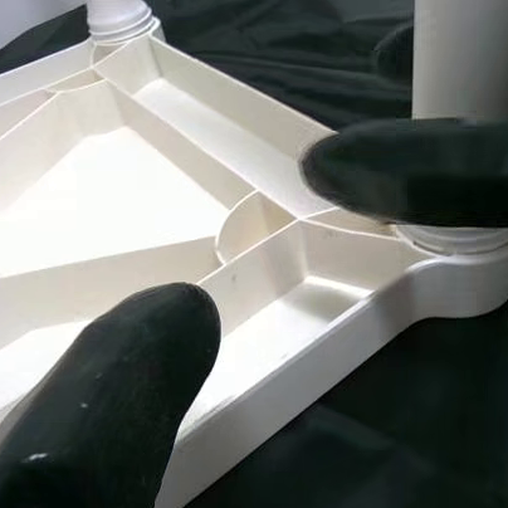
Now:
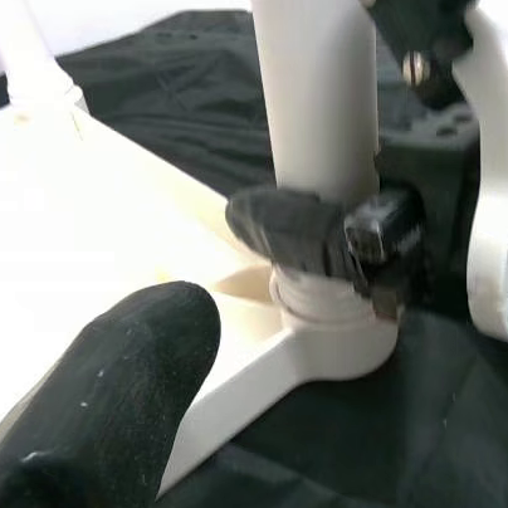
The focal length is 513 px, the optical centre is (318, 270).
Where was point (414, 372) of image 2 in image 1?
out of view
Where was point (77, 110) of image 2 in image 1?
[157, 42]
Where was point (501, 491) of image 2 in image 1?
out of view
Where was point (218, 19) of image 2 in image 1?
out of view
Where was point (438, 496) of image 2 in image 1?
out of view
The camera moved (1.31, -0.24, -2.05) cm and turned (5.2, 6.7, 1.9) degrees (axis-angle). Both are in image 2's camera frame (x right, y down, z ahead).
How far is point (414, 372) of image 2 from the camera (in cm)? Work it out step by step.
Same point in image 1: out of view, so can't triangulate
Depth by eye ≈ 19.8 cm
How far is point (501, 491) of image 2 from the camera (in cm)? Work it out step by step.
Same point in image 1: out of view, so can't triangulate
Depth by eye ≈ 16.2 cm
